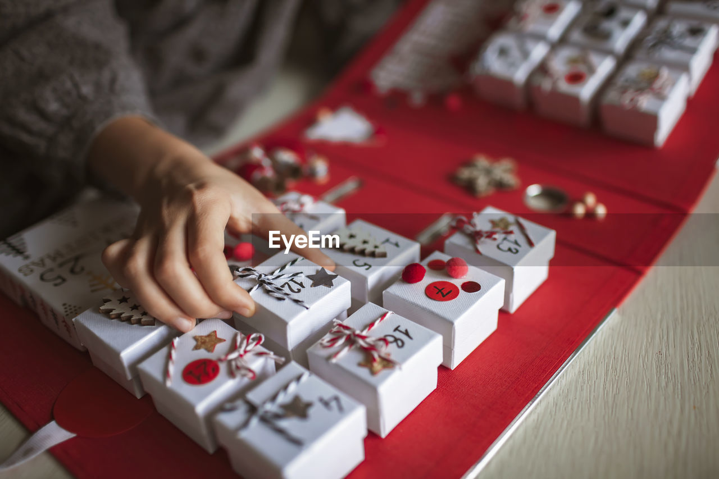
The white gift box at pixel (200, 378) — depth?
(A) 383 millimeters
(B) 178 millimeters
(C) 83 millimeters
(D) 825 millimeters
(A)
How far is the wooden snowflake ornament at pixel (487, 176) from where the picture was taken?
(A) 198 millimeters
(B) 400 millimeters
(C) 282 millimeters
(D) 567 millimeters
(D)
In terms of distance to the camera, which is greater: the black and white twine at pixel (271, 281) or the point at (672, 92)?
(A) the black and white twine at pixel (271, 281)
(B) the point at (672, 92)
(B)
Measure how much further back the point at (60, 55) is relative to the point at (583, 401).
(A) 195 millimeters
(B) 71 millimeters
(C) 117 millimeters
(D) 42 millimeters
(C)
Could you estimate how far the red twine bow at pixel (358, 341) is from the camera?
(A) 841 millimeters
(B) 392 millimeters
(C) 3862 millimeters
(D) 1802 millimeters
(B)
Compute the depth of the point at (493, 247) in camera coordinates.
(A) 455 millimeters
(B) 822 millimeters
(A)
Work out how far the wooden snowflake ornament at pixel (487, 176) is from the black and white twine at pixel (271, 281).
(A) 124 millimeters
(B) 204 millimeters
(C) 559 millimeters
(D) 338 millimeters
(B)
